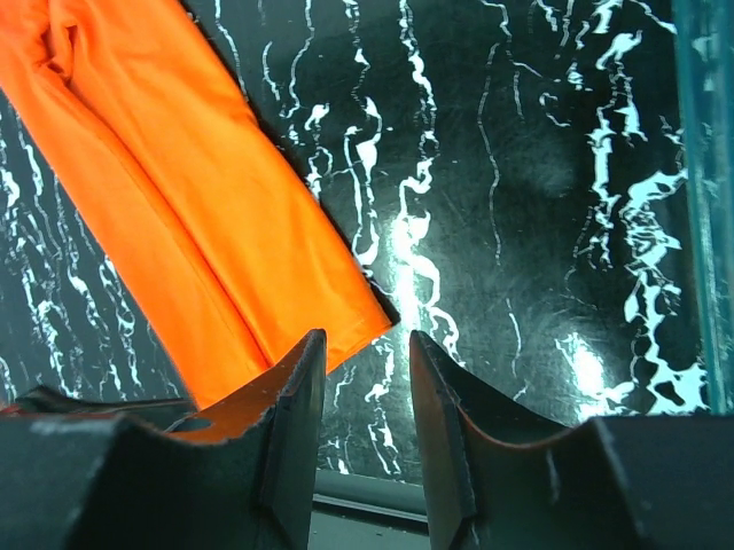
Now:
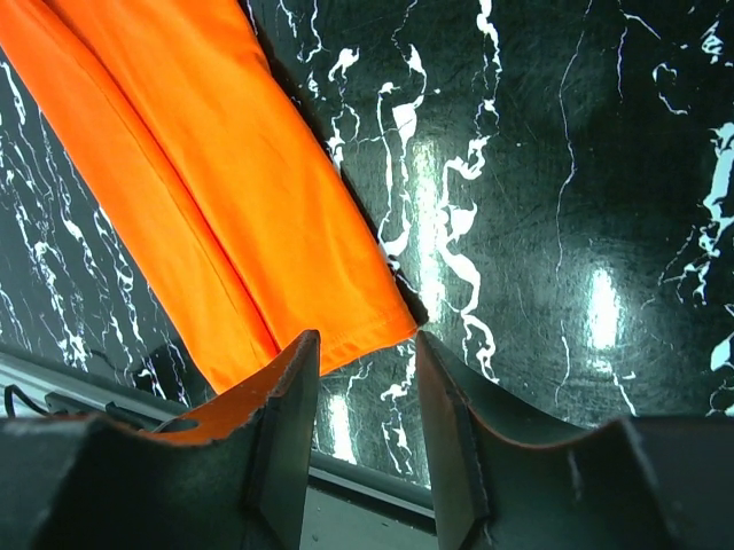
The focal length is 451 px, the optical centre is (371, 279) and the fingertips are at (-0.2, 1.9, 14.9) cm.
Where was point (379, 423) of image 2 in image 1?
[366, 426]
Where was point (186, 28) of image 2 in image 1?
[189, 101]
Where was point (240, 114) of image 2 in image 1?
[234, 163]
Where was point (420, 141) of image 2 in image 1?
[380, 168]
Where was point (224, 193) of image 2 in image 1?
[221, 230]
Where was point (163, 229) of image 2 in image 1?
[165, 270]
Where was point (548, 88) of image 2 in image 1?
[470, 118]
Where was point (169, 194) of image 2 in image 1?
[172, 237]
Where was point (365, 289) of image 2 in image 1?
[344, 294]
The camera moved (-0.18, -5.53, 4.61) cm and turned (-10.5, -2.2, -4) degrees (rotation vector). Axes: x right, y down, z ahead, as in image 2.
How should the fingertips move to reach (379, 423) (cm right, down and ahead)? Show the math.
Match in image 1: (366, 426)
Lens distortion: small
With the camera's turn undone = (366, 426) rotated by (10.5, 2.2, 4) degrees = (376, 339)
Disparity in y = 339 - 423 = -84 px
Pixels from centre = 339 - 279 = 60 px
Depth = (focal length · move down - pixels from centre · move ahead) / disparity = (451 · (-5.53) - 60 · 4.61) / (-84) = (-2494.03 - 276.6) / (-84) = -2770.63 / (-84) = 33.0 cm
Right of the camera = (x - centre x) · depth / focal length = (379 - 371) · 33.0 / 451 = 0.6 cm
Down from the camera = (y - centre y) · depth / focal length = (423 - 279) · 33.0 / 451 = 10.5 cm
From the fingertips = (right, down, depth) - fingertips = (0.6, 10.5, 33.0) - (-0.2, 1.9, 14.9) = (0.8, 8.6, 18.1) cm
Would the fingertips close on that exact spot? no
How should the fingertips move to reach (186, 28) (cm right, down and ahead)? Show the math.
Match in image 1: (189, 101)
Lens distortion: small
With the camera's turn undone = (189, 101) rotated by (10.5, 2.2, 4) degrees = (209, -13)
Disparity in y = -13 - 28 = -41 px
Pixels from centre = -13 - 279 = -292 px
Depth = (focal length · move down - pixels from centre · move ahead) / disparity = (451 · (-5.53) - (-292) · 4.61) / (-41) = (-2494.03 - (-1346.12)) / (-41) = -1147.91 / (-41) = 28.0 cm
Right of the camera ≈ -11.7 cm
Down from the camera ≈ -15.9 cm
From the fingertips = (right, down, depth) - fingertips = (-11.7, -15.9, 28.0) - (-0.2, 1.9, 14.9) = (-11.5, -17.8, 13.1) cm
Would the fingertips close on that exact spot? no
